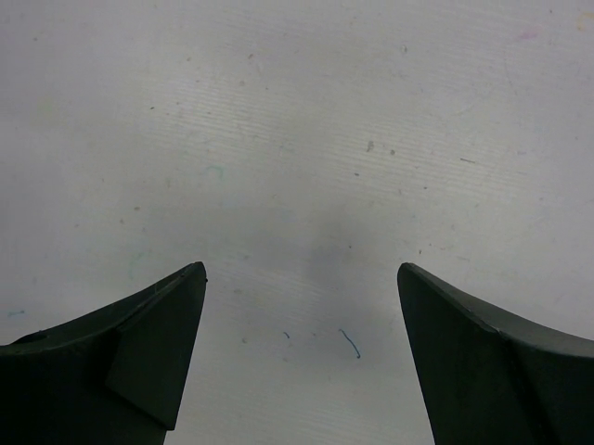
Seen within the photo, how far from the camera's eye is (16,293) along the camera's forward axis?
28.2cm

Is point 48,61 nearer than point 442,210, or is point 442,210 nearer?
point 442,210

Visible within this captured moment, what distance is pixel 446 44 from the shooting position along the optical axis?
0.232 meters

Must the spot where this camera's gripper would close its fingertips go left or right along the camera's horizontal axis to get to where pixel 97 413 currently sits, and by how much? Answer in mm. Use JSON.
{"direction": "left", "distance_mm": 40}

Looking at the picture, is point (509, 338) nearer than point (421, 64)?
Yes

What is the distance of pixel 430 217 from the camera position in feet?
0.789

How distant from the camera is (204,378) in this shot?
268 mm

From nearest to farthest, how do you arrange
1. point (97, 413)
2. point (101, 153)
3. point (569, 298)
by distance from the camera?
point (97, 413)
point (569, 298)
point (101, 153)

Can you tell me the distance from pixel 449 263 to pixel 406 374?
82mm

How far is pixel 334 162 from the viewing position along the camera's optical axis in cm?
24.6

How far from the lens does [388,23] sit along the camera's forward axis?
0.772ft

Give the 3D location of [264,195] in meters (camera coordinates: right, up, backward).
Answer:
(-0.027, 0.023, -0.253)

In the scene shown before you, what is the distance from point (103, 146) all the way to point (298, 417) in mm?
243

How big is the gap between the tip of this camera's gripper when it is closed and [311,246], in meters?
0.102

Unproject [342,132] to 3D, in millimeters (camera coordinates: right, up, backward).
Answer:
(25, 64, -244)

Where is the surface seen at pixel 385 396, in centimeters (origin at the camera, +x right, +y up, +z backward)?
(5.6, -11.7, -25.2)

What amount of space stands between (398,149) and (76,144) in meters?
0.232

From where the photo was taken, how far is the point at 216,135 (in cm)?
25.4

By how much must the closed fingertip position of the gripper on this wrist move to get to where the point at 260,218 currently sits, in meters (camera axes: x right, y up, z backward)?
(-0.029, 0.025, -0.105)

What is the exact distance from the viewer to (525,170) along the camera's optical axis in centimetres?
23.1

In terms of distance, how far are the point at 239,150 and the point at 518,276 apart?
0.669 ft

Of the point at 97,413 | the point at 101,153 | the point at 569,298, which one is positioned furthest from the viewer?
the point at 101,153

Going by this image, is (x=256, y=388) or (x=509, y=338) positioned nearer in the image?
(x=509, y=338)

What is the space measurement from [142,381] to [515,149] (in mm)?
242

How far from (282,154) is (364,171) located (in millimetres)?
57

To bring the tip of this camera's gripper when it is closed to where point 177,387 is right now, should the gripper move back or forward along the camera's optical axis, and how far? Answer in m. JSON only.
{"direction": "back", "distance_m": 0.033}

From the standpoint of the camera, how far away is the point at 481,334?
0.082 m
